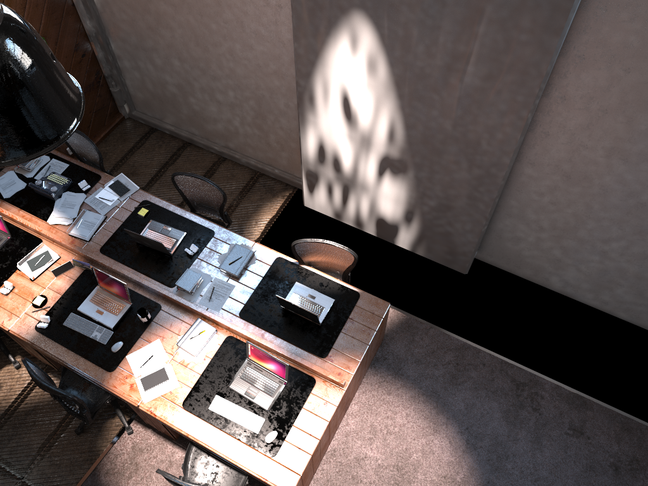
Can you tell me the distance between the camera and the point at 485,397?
513 centimetres

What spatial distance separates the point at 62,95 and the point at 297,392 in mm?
3230

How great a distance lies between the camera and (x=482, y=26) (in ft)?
11.6

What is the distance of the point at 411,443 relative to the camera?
491cm

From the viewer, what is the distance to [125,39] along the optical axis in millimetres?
6022

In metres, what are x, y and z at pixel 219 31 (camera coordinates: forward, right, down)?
(5.22, -0.97, -1.96)

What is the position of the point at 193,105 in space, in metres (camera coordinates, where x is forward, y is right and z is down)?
(6.34, -1.47, -1.56)

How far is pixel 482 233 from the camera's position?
5.09 metres

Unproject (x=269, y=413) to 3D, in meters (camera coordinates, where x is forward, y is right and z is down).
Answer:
(4.32, -0.42, 1.31)

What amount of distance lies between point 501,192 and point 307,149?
6.03ft

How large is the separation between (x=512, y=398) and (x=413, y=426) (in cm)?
96

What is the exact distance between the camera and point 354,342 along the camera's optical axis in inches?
183

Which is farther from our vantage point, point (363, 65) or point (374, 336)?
point (374, 336)

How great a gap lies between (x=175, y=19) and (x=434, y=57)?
110 inches

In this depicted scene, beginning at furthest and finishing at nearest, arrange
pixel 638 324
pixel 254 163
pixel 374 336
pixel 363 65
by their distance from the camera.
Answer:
pixel 254 163 → pixel 638 324 → pixel 374 336 → pixel 363 65

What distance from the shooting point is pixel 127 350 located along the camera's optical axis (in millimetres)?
4612

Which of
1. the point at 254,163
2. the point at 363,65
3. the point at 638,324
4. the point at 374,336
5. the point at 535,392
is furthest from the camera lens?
the point at 254,163

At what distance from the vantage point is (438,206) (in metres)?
5.09

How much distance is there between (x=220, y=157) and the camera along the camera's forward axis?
6755 millimetres

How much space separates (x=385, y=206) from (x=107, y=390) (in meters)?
2.97

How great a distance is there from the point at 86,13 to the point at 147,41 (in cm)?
72

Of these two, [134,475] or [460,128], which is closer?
[460,128]

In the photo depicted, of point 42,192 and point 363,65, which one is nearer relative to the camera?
point 363,65
